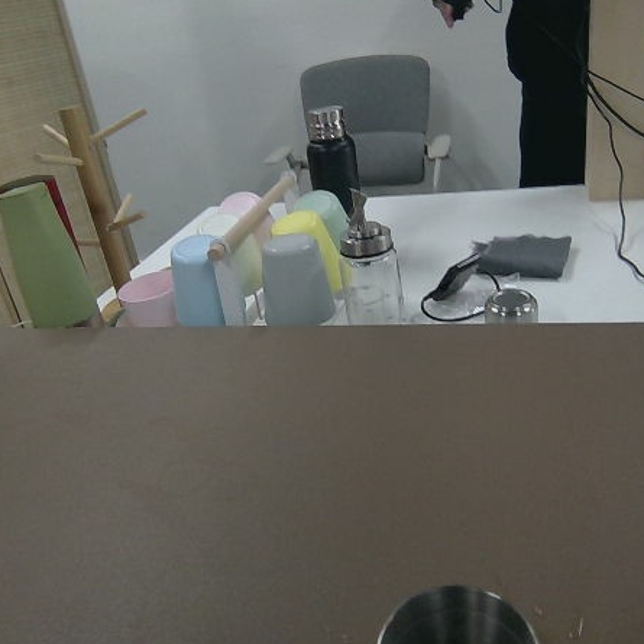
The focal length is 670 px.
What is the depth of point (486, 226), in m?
1.076
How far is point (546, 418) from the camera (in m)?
0.464
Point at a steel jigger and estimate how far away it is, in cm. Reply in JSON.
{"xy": [458, 623], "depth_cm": 33.3}
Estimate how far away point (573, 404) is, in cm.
47.4
